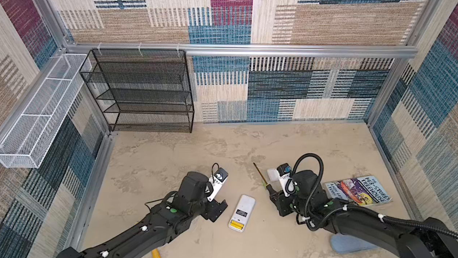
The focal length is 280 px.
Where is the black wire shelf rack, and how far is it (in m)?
(135, 90), 1.130 m
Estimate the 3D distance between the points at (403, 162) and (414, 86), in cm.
28.3
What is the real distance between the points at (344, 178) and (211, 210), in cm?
55.9
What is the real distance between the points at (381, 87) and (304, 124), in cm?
34.0
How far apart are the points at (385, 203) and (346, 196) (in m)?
0.13
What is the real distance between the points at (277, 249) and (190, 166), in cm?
46.3
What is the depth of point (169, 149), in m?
1.15
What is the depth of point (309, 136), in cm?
119.9
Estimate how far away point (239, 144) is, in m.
1.17
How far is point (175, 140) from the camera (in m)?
1.18
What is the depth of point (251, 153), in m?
1.13
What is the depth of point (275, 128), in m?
1.24
